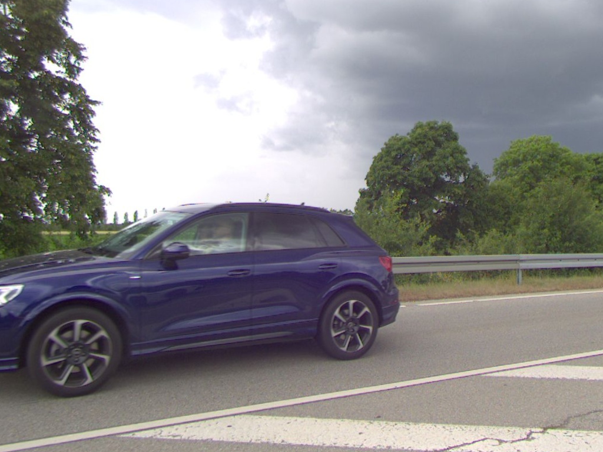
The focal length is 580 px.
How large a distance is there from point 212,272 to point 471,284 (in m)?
7.50

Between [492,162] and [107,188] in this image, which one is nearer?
[107,188]

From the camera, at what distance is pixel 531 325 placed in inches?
307

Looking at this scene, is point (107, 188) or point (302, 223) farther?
point (107, 188)

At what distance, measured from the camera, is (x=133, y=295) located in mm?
5038

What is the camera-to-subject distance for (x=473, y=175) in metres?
39.9

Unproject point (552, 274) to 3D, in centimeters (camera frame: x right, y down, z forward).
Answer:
(587, 110, 1330)

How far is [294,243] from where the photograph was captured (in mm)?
6169

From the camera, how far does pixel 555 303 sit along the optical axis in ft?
31.4

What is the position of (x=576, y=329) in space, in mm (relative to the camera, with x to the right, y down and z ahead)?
(3667, 1324, 7562)

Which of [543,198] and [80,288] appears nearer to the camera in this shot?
[80,288]

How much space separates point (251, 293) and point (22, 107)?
37.4 feet

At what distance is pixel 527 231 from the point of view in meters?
16.7

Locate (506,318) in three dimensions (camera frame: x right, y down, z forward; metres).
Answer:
(2.93, 1.26, 8.14)

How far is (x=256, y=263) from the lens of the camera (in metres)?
5.56

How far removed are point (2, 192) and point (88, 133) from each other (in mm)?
3873

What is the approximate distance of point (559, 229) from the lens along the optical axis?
16.1 m

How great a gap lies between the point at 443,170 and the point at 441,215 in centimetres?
413

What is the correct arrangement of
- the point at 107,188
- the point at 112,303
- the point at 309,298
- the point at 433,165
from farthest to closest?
the point at 433,165 → the point at 107,188 → the point at 309,298 → the point at 112,303

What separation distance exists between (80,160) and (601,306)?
1083 cm

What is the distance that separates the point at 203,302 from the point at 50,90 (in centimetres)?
1011

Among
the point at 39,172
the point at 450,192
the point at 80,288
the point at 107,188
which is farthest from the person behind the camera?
the point at 450,192

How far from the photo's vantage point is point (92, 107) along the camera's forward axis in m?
14.6
